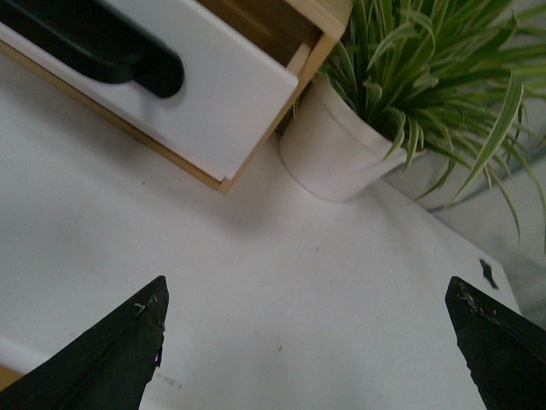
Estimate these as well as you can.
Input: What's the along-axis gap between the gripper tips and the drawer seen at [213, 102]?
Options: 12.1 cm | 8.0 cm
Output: 12.1 cm
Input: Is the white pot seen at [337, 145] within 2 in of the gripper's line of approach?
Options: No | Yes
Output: No
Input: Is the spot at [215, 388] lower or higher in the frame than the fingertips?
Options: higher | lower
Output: lower
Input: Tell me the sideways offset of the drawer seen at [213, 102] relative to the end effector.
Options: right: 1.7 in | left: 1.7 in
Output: left: 1.7 in
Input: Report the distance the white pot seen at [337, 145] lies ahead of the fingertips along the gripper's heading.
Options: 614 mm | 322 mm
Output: 322 mm
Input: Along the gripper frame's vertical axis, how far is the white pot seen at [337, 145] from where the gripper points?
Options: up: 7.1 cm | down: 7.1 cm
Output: down: 7.1 cm
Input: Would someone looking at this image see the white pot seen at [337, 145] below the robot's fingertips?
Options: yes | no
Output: no
